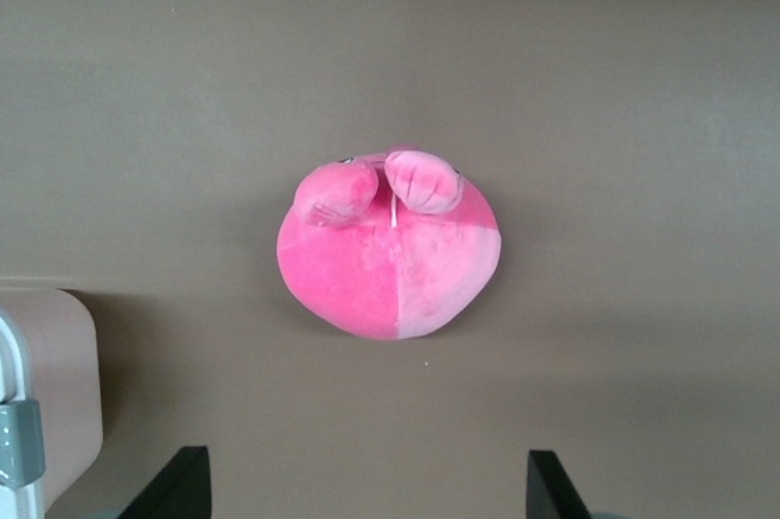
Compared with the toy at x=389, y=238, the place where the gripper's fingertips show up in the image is lower.
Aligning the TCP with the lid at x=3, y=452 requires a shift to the left.
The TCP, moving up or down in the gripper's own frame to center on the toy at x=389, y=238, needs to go 5.4 cm up.
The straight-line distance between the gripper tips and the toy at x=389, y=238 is 24.2 cm.
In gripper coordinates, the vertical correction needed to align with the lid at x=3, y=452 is 10.4 cm down.
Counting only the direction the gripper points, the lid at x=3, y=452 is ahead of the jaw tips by 22.5 cm.
